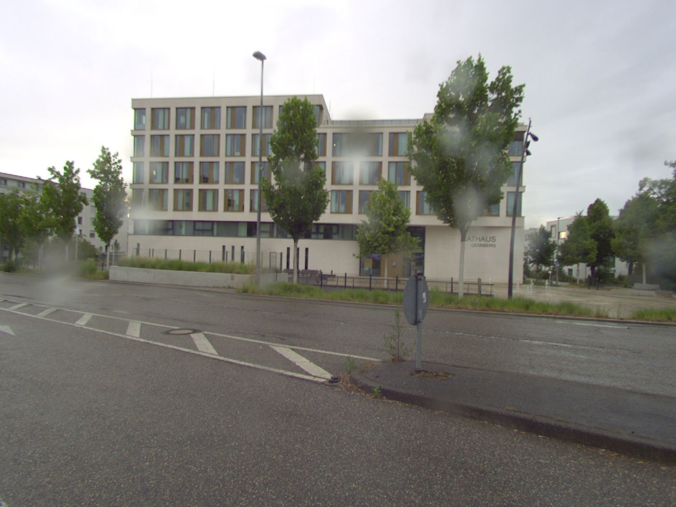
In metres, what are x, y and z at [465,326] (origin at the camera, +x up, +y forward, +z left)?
(-1.51, 9.67, -2.72)

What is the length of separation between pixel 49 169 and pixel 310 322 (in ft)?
83.9

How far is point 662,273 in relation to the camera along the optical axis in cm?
5889

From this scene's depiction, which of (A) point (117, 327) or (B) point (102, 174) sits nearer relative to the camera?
(A) point (117, 327)

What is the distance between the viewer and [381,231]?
2822 cm

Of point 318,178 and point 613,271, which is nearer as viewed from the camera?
point 318,178

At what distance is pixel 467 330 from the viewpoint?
931 cm

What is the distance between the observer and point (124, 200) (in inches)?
1005

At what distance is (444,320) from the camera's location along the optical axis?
1081 centimetres

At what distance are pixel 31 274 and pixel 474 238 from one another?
140ft

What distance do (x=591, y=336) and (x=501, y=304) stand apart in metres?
4.52

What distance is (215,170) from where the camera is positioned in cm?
5332

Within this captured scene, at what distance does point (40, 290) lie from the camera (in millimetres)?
18563

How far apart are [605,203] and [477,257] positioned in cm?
3723

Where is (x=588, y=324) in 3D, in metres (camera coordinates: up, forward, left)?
(-1.59, 10.65, -5.78)

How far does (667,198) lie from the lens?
5702 centimetres

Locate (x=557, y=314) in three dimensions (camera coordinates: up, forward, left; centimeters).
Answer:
(-155, 1191, -570)

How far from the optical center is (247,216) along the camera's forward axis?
52.4 meters

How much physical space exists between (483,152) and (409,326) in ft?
22.8

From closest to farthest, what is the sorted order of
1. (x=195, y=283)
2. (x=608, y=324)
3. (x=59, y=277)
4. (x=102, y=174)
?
(x=608, y=324), (x=195, y=283), (x=102, y=174), (x=59, y=277)

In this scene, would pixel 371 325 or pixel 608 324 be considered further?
pixel 608 324

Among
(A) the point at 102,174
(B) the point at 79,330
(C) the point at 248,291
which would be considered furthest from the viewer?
(A) the point at 102,174

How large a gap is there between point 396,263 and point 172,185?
29.0m
